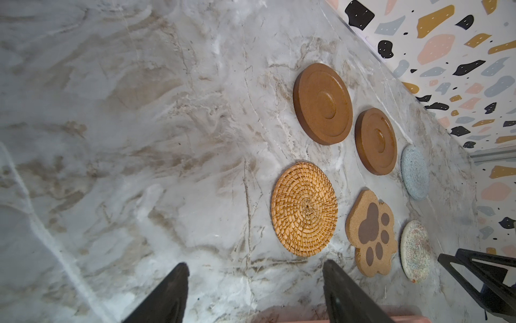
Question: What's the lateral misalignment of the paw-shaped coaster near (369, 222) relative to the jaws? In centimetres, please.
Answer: Right 17.6 centimetres.

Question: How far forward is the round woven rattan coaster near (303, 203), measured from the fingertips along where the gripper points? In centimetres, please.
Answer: About 11.8 centimetres.

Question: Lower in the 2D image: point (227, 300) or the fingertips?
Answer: Point (227, 300).

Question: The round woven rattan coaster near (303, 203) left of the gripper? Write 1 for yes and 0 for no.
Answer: 0

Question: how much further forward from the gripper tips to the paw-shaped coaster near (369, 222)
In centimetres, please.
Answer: About 15.0 centimetres.

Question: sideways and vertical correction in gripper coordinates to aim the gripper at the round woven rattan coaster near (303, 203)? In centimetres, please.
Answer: Right 6.0 centimetres and down 4.9 centimetres.

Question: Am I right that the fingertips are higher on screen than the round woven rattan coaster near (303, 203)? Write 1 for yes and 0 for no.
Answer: 0.

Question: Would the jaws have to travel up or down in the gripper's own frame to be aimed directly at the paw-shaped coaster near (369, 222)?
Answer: Down.

